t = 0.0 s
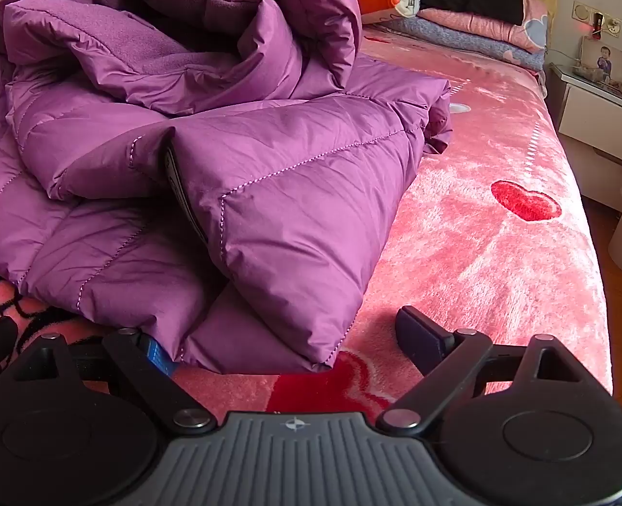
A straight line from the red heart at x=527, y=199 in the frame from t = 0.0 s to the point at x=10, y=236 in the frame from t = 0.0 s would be 310 millimetres long.
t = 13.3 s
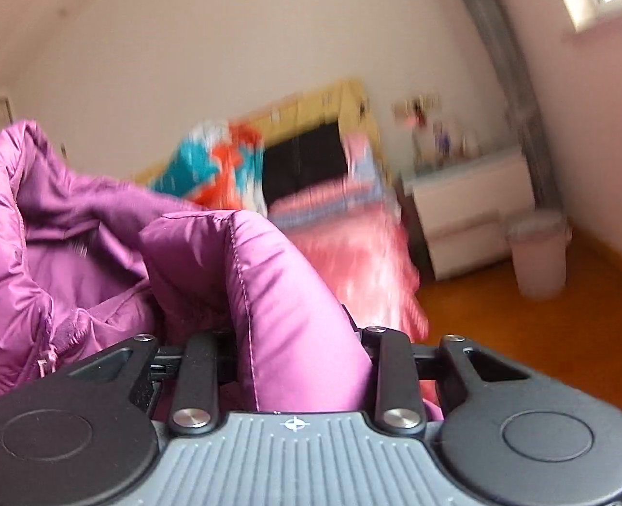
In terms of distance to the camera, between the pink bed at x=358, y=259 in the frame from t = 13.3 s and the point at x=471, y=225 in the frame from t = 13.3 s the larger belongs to the point at x=471, y=225 in the frame from t = 13.3 s.
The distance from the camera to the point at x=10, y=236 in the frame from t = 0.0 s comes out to 127 millimetres.
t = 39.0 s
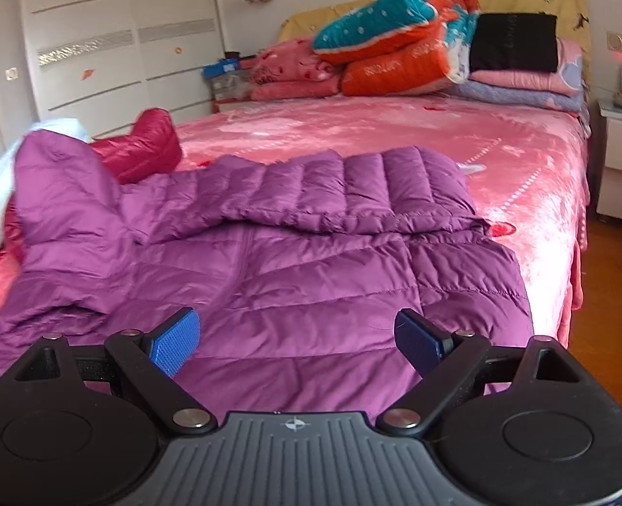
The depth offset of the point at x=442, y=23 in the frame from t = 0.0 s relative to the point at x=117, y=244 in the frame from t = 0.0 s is 800 millimetres.
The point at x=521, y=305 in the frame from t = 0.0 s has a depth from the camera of 145 millimetres.
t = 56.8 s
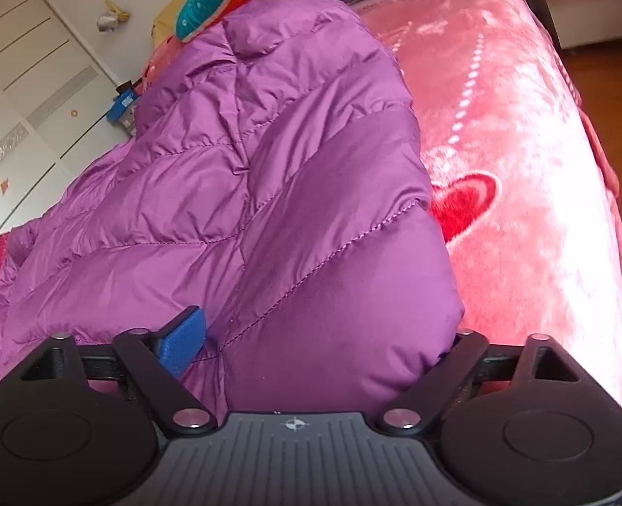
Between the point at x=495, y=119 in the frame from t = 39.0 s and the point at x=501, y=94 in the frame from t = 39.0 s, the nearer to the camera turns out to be the point at x=495, y=119 in the frame from t = 39.0 s.
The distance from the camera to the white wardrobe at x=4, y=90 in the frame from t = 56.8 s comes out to 1591 millimetres.
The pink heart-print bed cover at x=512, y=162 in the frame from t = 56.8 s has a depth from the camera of 165 millimetres.
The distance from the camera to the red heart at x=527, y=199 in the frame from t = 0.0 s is 218 millimetres.
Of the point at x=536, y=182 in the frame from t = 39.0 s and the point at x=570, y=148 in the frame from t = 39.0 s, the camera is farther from the point at x=570, y=148 in the frame from t = 39.0 s.
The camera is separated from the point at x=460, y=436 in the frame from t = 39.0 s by 52 millimetres.
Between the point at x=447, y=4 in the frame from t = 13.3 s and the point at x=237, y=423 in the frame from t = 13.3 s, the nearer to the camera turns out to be the point at x=237, y=423 in the frame from t = 13.3 s.
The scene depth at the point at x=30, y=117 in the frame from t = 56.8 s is 1779 millimetres.
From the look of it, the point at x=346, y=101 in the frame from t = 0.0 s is 163 millimetres from the camera.
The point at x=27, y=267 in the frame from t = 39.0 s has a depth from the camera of 306 millimetres.
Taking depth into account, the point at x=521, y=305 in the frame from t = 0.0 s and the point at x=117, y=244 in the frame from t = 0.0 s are 177 millimetres apart.
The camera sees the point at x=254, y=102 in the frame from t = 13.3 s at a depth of 1708 millimetres.
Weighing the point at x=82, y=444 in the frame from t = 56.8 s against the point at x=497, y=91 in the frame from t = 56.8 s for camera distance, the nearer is the point at x=82, y=444 in the frame from t = 56.8 s.
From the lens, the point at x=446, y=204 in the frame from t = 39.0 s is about 361 millimetres away.
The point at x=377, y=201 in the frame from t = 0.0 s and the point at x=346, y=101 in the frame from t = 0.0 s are 59 millimetres apart.
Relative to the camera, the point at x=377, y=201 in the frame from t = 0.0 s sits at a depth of 138 millimetres.
